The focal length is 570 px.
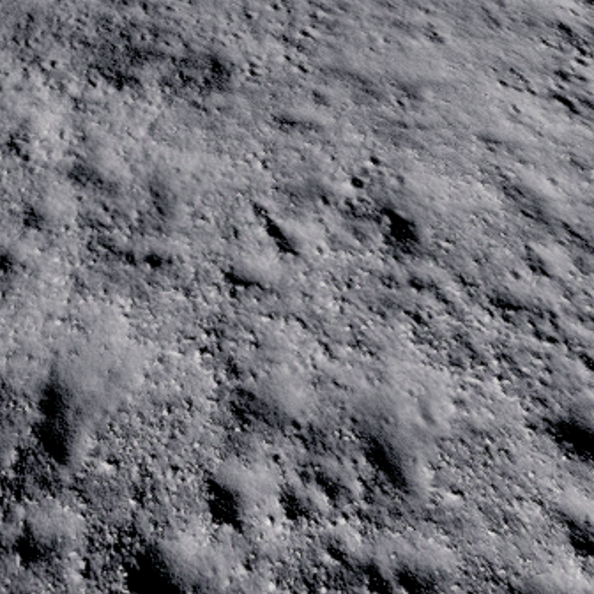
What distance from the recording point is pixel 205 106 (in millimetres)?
11649

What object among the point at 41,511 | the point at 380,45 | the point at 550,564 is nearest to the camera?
the point at 550,564

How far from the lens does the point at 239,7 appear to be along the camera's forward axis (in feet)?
46.3

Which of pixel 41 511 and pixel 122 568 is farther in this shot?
pixel 41 511

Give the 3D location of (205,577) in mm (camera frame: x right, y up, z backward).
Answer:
(-906, -2942, -6453)

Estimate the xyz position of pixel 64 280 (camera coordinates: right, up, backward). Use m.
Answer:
(-3.40, 0.29, -9.08)

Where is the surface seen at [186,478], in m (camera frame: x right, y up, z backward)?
(-1.24, -2.11, -7.12)

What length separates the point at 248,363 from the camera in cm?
801

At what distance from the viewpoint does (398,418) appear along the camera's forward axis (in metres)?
7.37

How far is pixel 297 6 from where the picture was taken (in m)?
14.1

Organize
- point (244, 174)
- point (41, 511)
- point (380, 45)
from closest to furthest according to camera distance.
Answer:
point (41, 511) < point (244, 174) < point (380, 45)

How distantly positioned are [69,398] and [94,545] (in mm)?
1918

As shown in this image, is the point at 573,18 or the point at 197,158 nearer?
the point at 197,158

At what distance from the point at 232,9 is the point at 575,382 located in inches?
472

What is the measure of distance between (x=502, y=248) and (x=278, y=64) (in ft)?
22.4

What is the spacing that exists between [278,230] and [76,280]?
3.11m

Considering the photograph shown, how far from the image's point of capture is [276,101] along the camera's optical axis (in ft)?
38.4

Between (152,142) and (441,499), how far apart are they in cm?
815

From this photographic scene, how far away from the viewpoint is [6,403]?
7.89m

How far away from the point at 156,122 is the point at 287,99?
8.68 ft

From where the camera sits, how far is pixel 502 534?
253 inches

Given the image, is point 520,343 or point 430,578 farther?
point 520,343

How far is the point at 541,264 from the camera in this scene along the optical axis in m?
8.79
